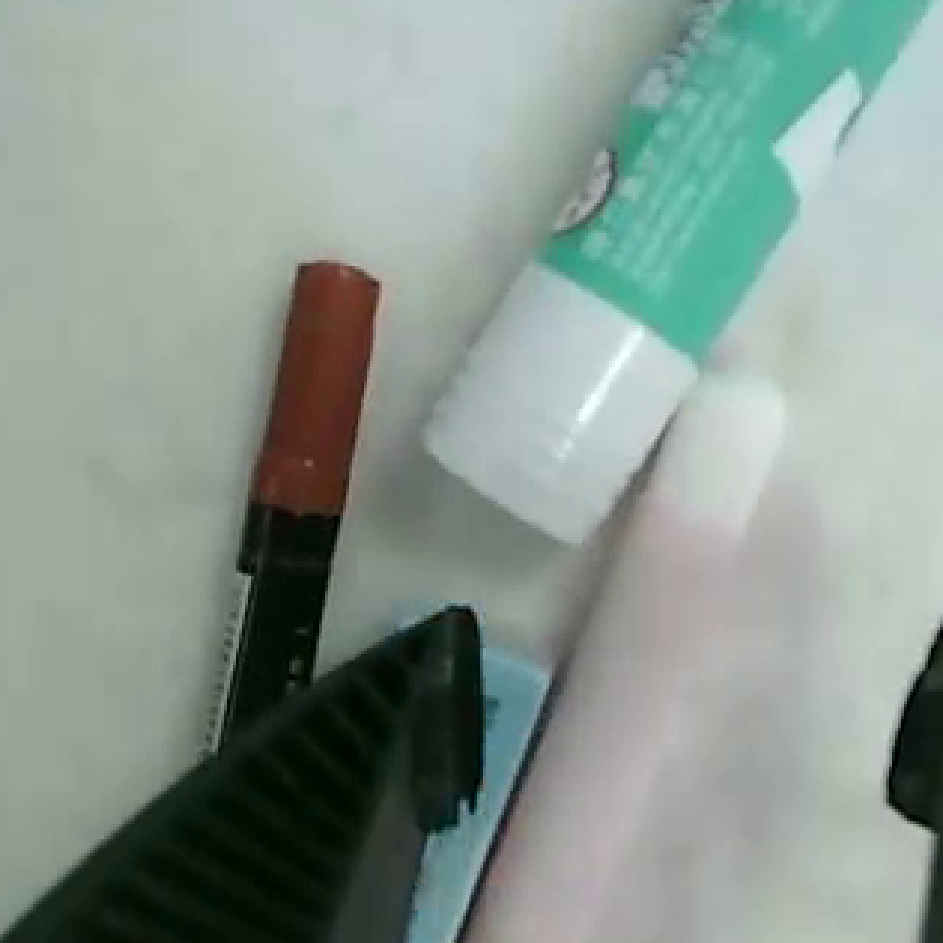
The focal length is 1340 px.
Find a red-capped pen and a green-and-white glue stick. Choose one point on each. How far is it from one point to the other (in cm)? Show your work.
Red-capped pen: at (296, 461), depth: about 15.2 cm
Green-and-white glue stick: at (729, 147), depth: about 13.9 cm
Difference across the image: about 5.7 cm
Depth difference = 15.2 - 13.9 = 1.3 cm
Straight-line distance = sqrt(difference across the image^2 + depth difference^2) = sqrt(5.7^2 + 1.3^2) = 5.8 cm
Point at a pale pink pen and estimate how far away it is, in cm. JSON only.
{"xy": [622, 714], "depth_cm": 14.9}
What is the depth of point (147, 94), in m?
0.161
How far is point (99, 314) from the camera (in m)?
0.161
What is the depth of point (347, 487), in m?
0.157
